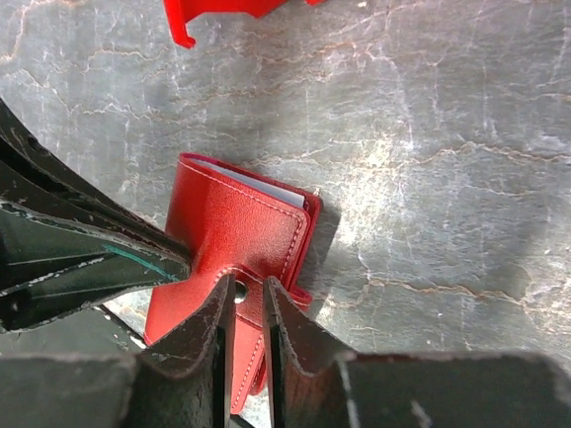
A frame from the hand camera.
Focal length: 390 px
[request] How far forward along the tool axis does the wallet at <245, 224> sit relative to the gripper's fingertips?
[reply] 2.8 cm.
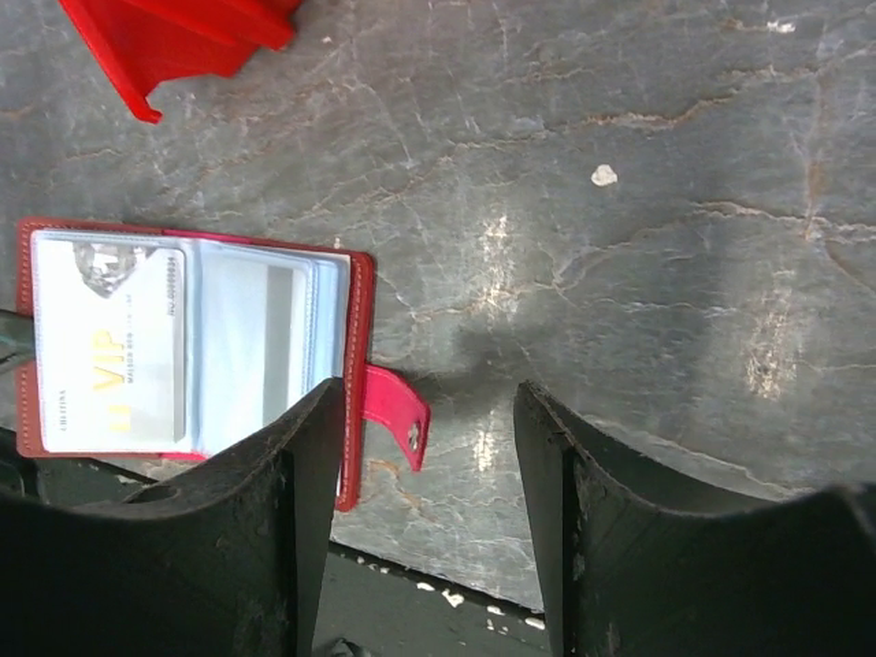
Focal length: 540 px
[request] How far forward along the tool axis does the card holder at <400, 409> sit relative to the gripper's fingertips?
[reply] 2.0 cm.
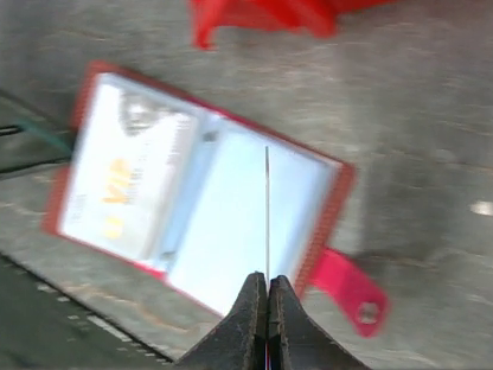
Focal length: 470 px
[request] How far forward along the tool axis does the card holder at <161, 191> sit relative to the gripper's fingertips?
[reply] 9.9 cm.
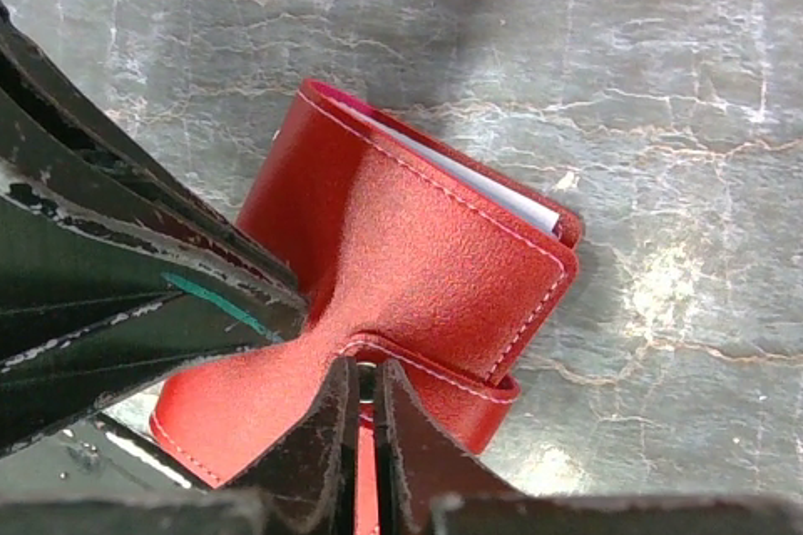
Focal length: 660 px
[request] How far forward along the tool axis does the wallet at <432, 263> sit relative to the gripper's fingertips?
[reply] 1.8 cm.
